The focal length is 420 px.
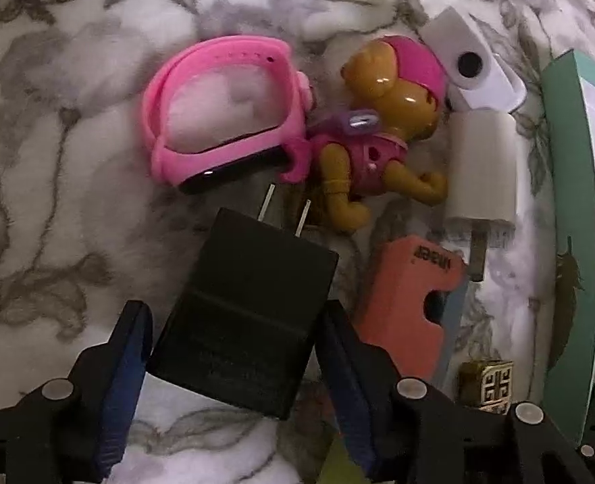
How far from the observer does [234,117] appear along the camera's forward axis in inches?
5.70

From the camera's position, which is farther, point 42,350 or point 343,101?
point 343,101

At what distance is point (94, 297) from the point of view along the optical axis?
122mm

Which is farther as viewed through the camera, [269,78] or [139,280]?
[269,78]

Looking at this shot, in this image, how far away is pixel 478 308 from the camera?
0.165m

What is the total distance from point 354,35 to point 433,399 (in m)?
0.151

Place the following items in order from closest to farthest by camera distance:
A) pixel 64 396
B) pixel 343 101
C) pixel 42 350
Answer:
pixel 64 396 → pixel 42 350 → pixel 343 101

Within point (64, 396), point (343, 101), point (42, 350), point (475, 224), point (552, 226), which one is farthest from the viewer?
point (552, 226)

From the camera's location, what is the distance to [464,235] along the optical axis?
146 mm

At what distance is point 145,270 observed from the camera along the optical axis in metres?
0.129

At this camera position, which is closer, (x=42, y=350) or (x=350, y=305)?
(x=42, y=350)

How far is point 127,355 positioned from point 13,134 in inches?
3.67

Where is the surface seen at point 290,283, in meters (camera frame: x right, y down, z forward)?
(-0.002, 0.011, 0.115)

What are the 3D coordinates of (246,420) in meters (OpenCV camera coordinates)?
(-0.015, 0.061, 0.131)

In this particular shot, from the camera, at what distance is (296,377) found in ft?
0.362

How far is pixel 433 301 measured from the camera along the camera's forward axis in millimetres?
139

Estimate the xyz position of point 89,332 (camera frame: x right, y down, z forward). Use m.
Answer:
(-0.066, 0.030, 0.120)

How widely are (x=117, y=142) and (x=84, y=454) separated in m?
0.104

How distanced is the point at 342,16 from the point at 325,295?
126 millimetres

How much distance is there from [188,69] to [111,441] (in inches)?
4.69

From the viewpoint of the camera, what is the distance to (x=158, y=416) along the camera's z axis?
0.403 feet

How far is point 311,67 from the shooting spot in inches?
6.22

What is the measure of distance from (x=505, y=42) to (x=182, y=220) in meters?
0.206
